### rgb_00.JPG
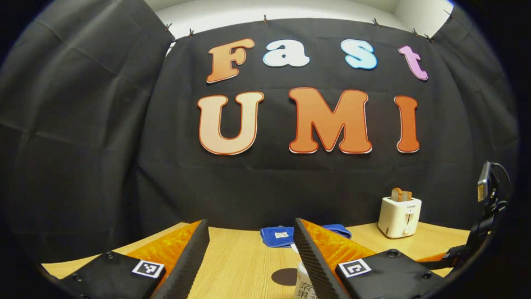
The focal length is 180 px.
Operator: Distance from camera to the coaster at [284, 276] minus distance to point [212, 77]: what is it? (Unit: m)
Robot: -0.475 m
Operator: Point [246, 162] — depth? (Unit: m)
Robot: 0.734 m
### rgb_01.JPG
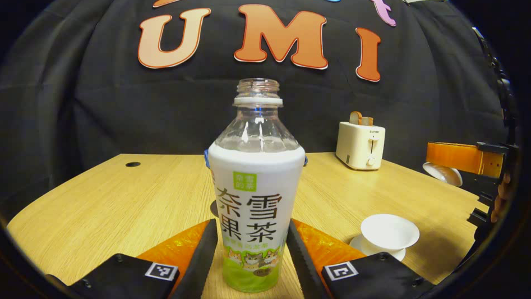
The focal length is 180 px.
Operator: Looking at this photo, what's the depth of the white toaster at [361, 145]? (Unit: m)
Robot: 0.549 m
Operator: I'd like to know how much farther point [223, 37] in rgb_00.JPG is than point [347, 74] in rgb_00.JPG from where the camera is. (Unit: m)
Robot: 0.121 m
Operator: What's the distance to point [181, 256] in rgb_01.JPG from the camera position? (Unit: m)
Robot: 0.086 m
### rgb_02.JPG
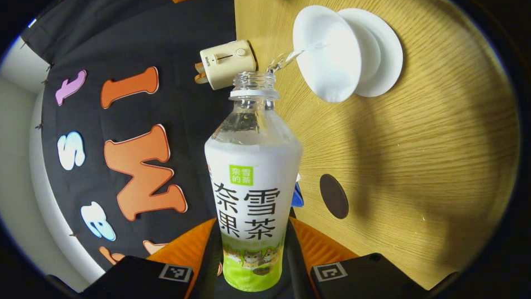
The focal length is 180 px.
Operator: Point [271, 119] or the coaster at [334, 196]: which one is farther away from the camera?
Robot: the coaster at [334, 196]
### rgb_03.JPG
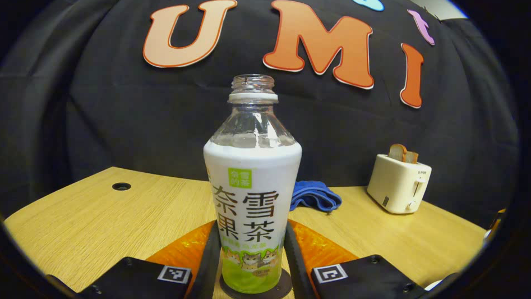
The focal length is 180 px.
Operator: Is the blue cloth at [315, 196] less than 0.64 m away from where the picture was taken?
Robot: yes
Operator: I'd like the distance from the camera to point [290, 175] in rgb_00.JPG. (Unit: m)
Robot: 0.717 m
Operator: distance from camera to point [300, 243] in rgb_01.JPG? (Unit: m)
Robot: 0.108 m
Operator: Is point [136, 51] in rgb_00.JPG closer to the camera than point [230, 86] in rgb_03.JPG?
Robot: no
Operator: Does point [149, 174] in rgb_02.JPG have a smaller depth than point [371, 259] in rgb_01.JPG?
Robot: no
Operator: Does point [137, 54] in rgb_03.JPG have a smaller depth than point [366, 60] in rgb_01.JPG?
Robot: yes
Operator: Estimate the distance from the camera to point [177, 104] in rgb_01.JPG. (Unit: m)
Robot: 0.571 m
